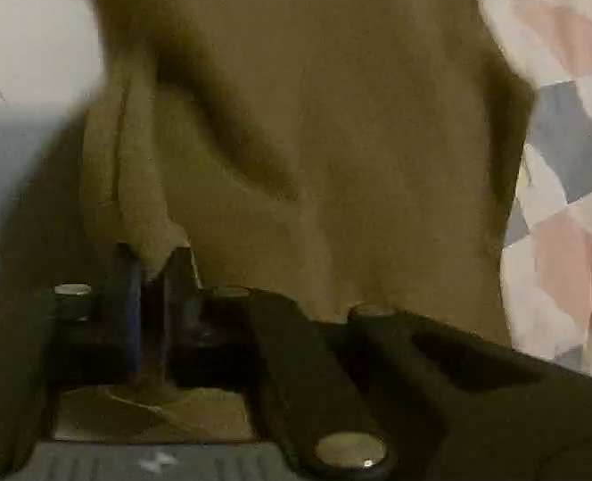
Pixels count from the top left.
Report the depth value at the spot at pixel 549,310. Give it in millimeters.
Answer: 559 mm
Which is nearer in depth, the spot at pixel 576,256 or the spot at pixel 90,7?
Answer: the spot at pixel 90,7
Figure out whether the spot at pixel 385,111 or the spot at pixel 518,281 is nearer the camera.
Answer: the spot at pixel 385,111
